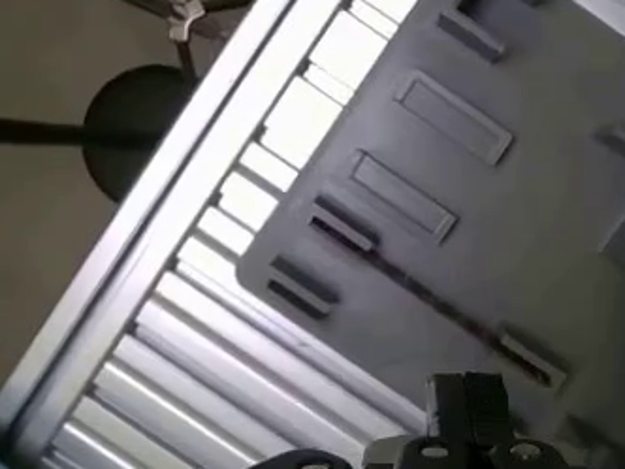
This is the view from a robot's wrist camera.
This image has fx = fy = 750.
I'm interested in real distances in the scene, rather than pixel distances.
Length of the straight line joining the point at 145,132 and the point at 543,468? about 1.122 meters
Of the point at 543,468 and the point at 445,25, which lies nearer to the camera? the point at 543,468
How far is the point at 115,129 to the point at 319,319? about 0.894 meters
Judging from the image, how far is the point at 445,25 from the point at 70,4? about 0.989 meters
How far is the point at 319,319 from where the picture was taken? about 0.366 meters
Out of the point at 145,132 and the point at 390,370, which one is the farther away? the point at 145,132
How far is the point at 70,4 from where the picture was taken? about 1.185 meters
Along the viewing direction, how far away is the point at 115,129? about 1.182 meters
